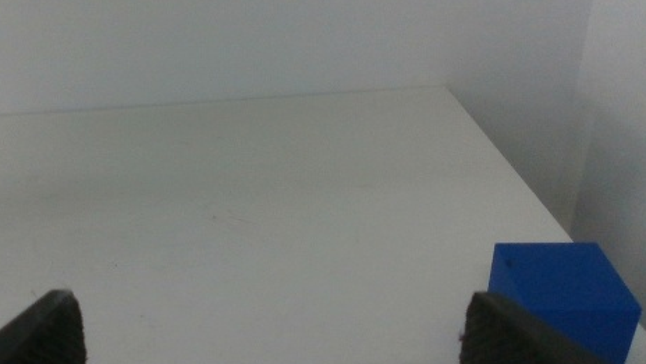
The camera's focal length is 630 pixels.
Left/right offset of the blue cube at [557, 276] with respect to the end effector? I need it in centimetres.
14.2 centimetres right

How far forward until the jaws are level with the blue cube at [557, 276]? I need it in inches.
6.4 inches

